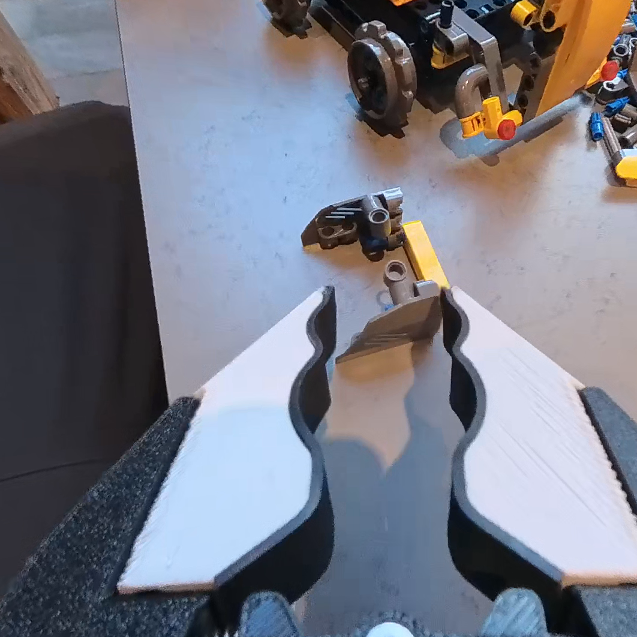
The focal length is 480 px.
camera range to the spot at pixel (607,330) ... 17.1 cm
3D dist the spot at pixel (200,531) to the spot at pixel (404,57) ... 18.9 cm
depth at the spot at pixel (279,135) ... 22.8 cm
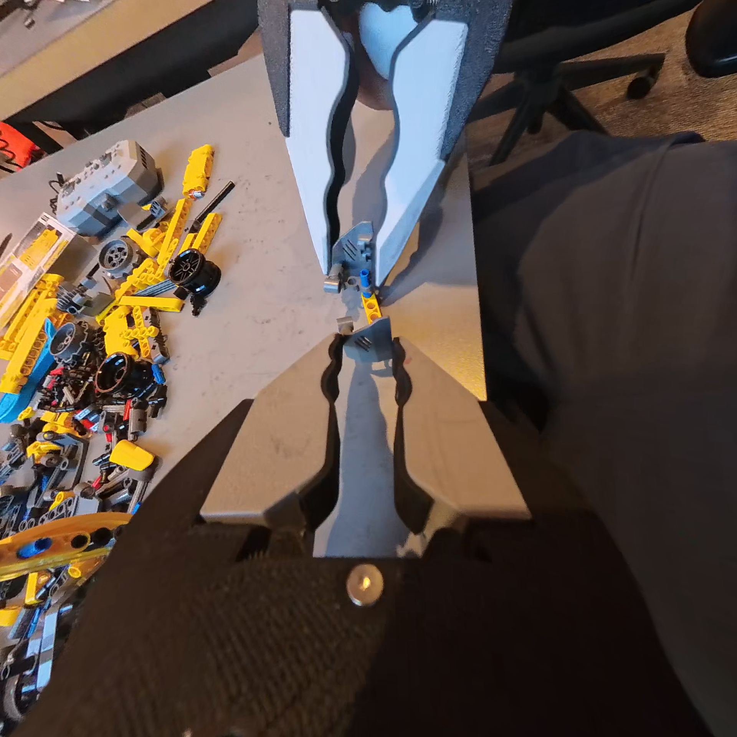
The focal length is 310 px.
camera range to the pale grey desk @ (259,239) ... 24.1 cm
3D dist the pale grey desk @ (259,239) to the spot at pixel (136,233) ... 14.7 cm
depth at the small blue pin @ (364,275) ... 16.6 cm
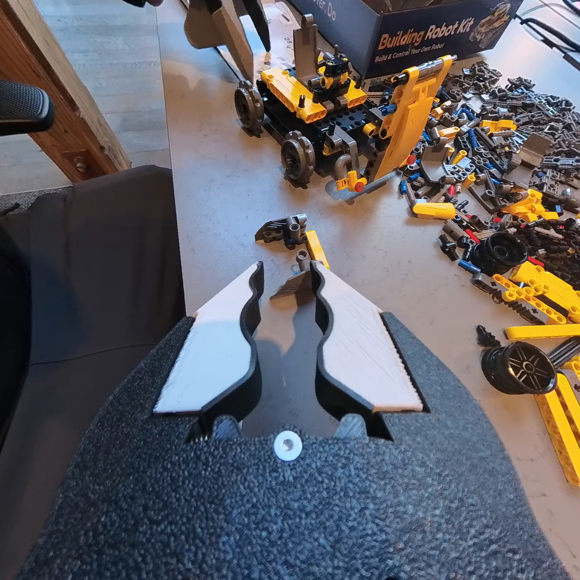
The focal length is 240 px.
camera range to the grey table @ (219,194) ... 21.3 cm
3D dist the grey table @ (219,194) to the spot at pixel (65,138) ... 101.4 cm
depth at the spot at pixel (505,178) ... 23.1 cm
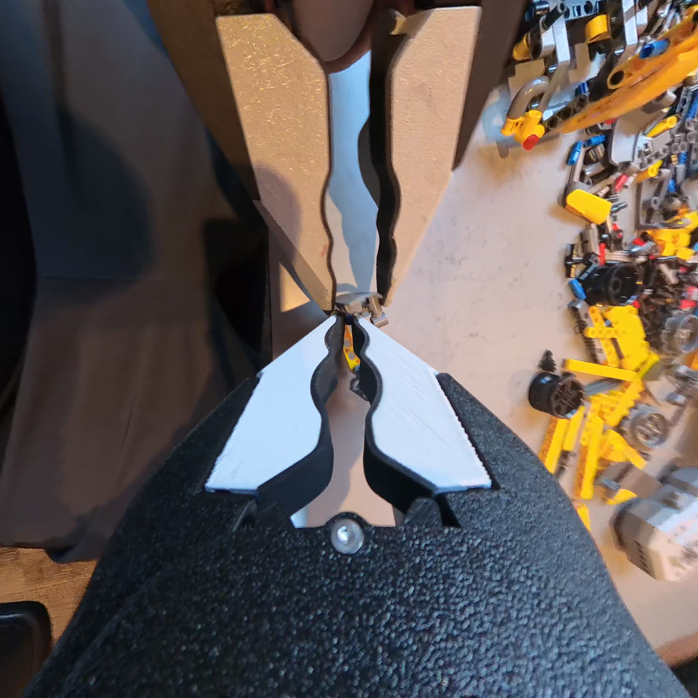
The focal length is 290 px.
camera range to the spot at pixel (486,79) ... 8.9 cm
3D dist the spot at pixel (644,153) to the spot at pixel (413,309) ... 21.0 cm
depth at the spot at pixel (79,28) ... 18.2 cm
